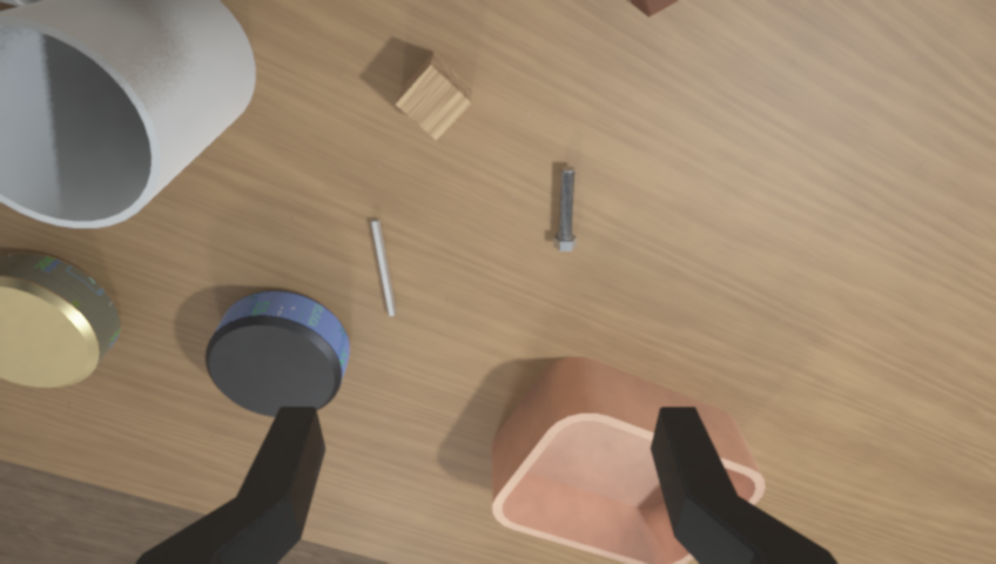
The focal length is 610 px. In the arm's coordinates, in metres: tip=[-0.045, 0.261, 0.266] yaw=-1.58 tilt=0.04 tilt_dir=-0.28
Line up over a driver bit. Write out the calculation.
Driver bit: at (383, 266)
Going straight down, the gripper lands at: (484, 112)
Offset right in the picture ≈ -0.063 m
Offset up in the picture ≈ -0.095 m
Picture right, in the arm's axes = (cos(yaw), sin(yaw)) = (cos(-1.58), sin(-1.58)) = (-0.009, -1.000)
Picture up, in the arm's axes = (-sin(yaw), cos(yaw)) = (1.000, -0.009)
Move = offset right * picture right + offset up * picture up = -0.063 * (-0.009, -1.000) + (-0.095) * (1.000, -0.009) = (-0.094, 0.064) m
Target = tip + move = (-0.045, 0.261) + (-0.094, 0.064) = (-0.139, 0.325) m
Distance to move = sqrt((-0.094)^2 + 0.064^2) = 0.114 m
Lined up before the move (within 0.02 m)? 0.114 >= 0.02, so no
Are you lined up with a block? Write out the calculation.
Block: at (435, 96)
Going straight down, the gripper lands at: (484, 112)
Offset right in the picture ≈ -0.024 m
Offset up in the picture ≈ 0.016 m
Picture right, in the arm's axes = (cos(yaw), sin(yaw)) = (cos(-1.58), sin(-1.58)) = (-0.009, -1.000)
Picture up, in the arm's axes = (-sin(yaw), cos(yaw)) = (1.000, -0.009)
Move = offset right * picture right + offset up * picture up = -0.024 * (-0.009, -1.000) + 0.016 * (1.000, -0.009) = (0.016, 0.024) m
Target = tip + move = (-0.045, 0.261) + (0.016, 0.024) = (-0.029, 0.285) m
Distance to move = sqrt(0.016^2 + 0.024^2) = 0.029 m
Lined up (within 0.02 m)? 0.029 >= 0.02, so no
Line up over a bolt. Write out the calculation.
Bolt: at (566, 212)
Going straight down, the gripper lands at: (484, 112)
Offset right in the picture ≈ 0.047 m
Offset up in the picture ≈ -0.056 m
Picture right, in the arm's axes = (cos(yaw), sin(yaw)) = (cos(-1.58), sin(-1.58)) = (-0.009, -1.000)
Picture up, in the arm's axes = (-sin(yaw), cos(yaw)) = (1.000, -0.009)
Move = offset right * picture right + offset up * picture up = 0.047 * (-0.009, -1.000) + (-0.056) * (1.000, -0.009) = (-0.056, -0.046) m
Target = tip + move = (-0.045, 0.261) + (-0.056, -0.046) = (-0.101, 0.215) m
Distance to move = sqrt((-0.056)^2 + (-0.046)^2) = 0.072 m
Lined up before the move (within 0.02 m)? 0.072 >= 0.02, so no
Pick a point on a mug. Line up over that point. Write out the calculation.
Mug: at (91, 121)
Going straight down, the gripper lands at: (484, 112)
Offset right in the picture ≈ -0.187 m
Offset up in the picture ≈ 0.008 m
Picture right, in the arm's axes = (cos(yaw), sin(yaw)) = (cos(-1.58), sin(-1.58)) = (-0.009, -1.000)
Picture up, in the arm's axes = (-sin(yaw), cos(yaw)) = (1.000, -0.009)
Move = offset right * picture right + offset up * picture up = -0.187 * (-0.009, -1.000) + 0.008 * (1.000, -0.009) = (0.010, 0.187) m
Target = tip + move = (-0.045, 0.261) + (0.010, 0.187) = (-0.035, 0.448) m
Distance to move = sqrt(0.010^2 + 0.187^2) = 0.187 m
Lined up before the move (within 0.02 m)? 0.187 >= 0.02, so no
